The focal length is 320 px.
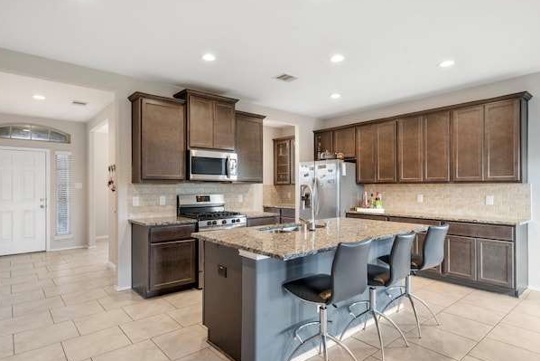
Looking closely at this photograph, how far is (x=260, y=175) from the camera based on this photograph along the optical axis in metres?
5.06

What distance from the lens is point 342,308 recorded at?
8.98ft

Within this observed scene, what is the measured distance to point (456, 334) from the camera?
2.83 metres

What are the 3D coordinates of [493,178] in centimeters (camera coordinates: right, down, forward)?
(279, -2, 408)

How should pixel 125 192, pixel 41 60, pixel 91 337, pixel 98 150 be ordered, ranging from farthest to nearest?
pixel 98 150
pixel 125 192
pixel 41 60
pixel 91 337

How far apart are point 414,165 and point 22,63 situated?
5.06 meters

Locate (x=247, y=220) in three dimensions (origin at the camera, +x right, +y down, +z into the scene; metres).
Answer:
(-0.31, 0.55, 4.43)

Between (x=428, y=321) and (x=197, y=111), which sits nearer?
(x=428, y=321)

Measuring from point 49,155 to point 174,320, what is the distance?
5005 mm

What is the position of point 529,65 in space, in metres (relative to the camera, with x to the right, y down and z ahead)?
(2.95, -1.30, 3.72)

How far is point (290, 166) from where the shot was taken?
6.71 meters

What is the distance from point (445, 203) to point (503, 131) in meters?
1.25

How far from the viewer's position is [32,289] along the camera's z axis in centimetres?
393

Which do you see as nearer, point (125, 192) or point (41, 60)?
point (41, 60)

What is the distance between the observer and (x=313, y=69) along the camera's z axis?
378 centimetres

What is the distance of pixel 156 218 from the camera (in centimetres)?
406

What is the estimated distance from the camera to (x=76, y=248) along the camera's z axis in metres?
6.49

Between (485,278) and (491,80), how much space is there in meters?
2.48

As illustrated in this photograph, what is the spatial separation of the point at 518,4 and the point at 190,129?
342cm

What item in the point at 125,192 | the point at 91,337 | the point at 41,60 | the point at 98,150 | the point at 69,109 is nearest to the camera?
the point at 91,337

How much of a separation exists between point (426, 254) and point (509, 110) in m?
2.46

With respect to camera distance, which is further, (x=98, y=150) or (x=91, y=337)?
(x=98, y=150)

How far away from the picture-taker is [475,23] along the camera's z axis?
2.73m
